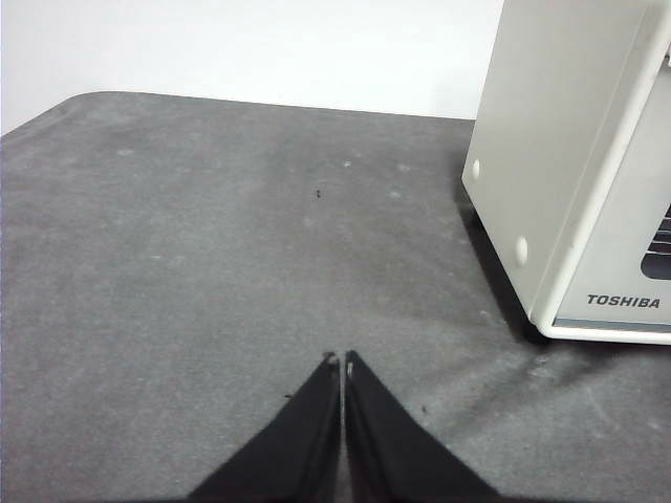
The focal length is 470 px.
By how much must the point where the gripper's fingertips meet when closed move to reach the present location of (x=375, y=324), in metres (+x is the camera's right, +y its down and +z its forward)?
(0.019, 0.016, 0.180)

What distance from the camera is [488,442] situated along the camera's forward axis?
238 mm

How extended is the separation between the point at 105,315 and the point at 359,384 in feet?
0.790

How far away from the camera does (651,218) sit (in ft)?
0.754

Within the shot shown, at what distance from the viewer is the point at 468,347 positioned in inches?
11.49

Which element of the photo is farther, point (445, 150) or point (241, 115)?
point (241, 115)

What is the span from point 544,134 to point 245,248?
8.62 inches

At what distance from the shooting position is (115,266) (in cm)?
33.2

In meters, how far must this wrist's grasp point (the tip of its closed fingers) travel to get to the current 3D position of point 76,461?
0.162

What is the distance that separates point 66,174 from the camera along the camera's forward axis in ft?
1.447

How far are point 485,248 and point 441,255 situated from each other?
4.1 centimetres

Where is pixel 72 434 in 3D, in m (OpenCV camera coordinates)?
(-0.126, 0.085, 0.223)

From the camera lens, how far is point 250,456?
0.076m

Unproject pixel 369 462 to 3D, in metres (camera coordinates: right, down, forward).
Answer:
(0.004, 0.033, 0.075)

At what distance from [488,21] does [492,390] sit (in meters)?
0.510

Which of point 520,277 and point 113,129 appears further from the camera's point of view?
point 113,129

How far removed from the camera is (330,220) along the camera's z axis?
1.340 ft

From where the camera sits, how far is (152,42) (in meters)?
0.617

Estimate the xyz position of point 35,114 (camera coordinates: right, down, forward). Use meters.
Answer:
(-0.433, -0.193, 0.671)

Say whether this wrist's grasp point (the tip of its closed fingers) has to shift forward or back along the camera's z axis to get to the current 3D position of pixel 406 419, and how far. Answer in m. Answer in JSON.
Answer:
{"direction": "back", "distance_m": 0.037}

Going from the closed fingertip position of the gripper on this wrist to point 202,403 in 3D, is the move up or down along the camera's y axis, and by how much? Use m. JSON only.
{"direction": "down", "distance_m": 0.048}

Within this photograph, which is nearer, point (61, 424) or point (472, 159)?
point (61, 424)

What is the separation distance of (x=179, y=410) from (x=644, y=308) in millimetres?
252

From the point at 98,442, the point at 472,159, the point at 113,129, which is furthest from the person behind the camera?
the point at 113,129

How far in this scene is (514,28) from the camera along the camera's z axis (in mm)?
329

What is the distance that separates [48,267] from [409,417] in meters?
0.319

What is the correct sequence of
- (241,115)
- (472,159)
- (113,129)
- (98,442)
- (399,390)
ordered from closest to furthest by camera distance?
(98,442) → (399,390) → (472,159) → (113,129) → (241,115)
